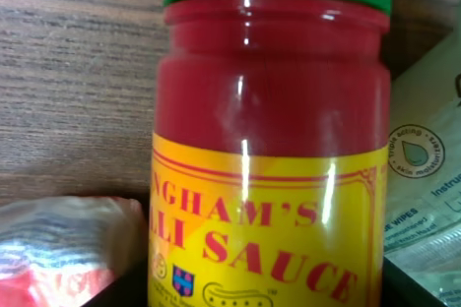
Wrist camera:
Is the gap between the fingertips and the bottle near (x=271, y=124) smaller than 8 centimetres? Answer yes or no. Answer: yes
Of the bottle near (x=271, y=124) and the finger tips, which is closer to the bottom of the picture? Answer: the finger tips
